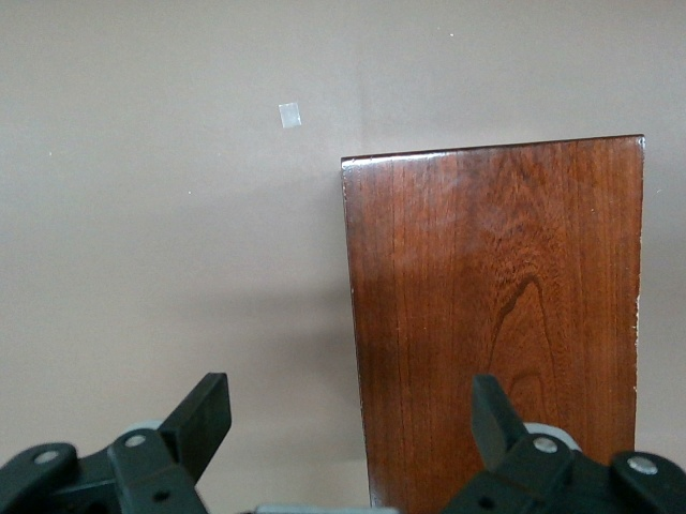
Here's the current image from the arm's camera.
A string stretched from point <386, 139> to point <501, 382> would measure 12.9 inches.
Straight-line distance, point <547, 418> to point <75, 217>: 23.9 inches.
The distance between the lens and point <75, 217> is 21.6 inches.
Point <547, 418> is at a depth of 15.2 inches.
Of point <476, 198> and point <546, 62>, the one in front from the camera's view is point <476, 198>.
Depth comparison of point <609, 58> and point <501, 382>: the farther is point <609, 58>.
